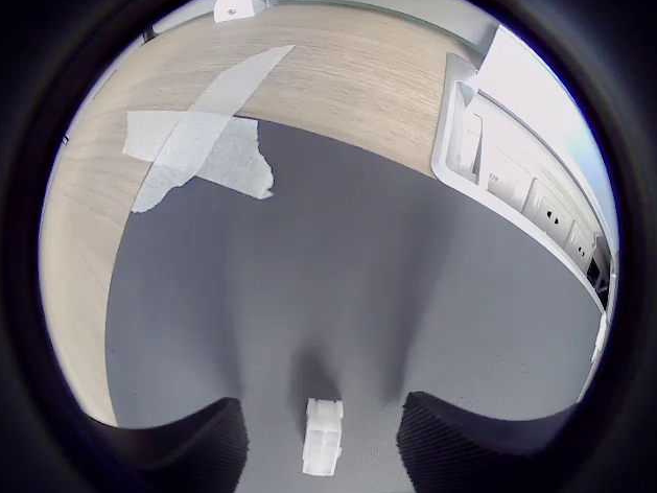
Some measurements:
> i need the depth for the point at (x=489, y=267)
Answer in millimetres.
98 millimetres
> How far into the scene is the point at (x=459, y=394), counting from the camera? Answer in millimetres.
89 millimetres
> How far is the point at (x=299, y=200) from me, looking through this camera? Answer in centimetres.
10.1 centimetres
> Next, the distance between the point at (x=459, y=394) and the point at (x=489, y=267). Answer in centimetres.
5.2 centimetres
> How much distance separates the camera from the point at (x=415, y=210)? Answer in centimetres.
10.1 centimetres
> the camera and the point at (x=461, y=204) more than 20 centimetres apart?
no
